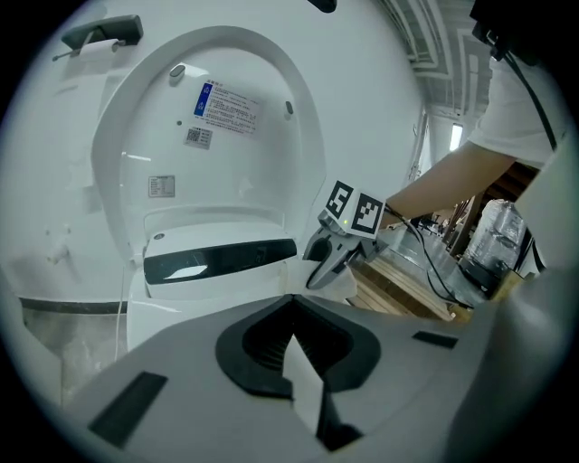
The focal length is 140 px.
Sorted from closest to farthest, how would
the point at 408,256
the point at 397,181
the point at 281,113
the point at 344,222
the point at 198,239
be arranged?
the point at 344,222 < the point at 198,239 < the point at 281,113 < the point at 408,256 < the point at 397,181

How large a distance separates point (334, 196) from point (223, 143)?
0.235 m

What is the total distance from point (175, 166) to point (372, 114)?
1108mm

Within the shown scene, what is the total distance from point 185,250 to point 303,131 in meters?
0.379

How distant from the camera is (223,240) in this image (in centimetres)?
23.7

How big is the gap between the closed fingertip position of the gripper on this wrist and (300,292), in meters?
0.137

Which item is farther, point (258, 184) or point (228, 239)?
point (258, 184)

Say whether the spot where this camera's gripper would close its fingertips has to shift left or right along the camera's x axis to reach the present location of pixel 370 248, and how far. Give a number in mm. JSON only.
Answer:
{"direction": "right", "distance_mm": 121}

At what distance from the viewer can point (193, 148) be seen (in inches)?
7.56

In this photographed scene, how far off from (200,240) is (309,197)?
0.865 feet

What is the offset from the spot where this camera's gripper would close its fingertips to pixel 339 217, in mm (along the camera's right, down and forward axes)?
(64, -74, 86)

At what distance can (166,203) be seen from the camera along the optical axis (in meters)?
0.188

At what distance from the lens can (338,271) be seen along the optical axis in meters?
0.220

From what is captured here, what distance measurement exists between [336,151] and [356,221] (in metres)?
0.634

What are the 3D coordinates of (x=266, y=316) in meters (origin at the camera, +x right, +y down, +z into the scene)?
(-0.015, 0.052, 0.073)

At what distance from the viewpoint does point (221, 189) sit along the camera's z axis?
0.247m

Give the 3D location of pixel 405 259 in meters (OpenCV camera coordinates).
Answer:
(1.018, 0.256, 0.988)

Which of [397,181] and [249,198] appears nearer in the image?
[249,198]

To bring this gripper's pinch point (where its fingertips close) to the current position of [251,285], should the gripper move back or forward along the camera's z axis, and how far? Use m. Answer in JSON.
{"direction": "forward", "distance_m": 0.124}

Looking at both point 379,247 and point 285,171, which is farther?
point 285,171

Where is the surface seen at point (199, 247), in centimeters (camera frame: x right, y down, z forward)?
(-15.4, 2.7, 20.3)

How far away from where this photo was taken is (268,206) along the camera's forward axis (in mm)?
325

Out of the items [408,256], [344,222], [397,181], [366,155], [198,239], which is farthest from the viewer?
[397,181]

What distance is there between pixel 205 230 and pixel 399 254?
143.4 centimetres

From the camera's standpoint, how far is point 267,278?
0.258 m

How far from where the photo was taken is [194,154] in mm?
197

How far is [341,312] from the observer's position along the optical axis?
76 mm
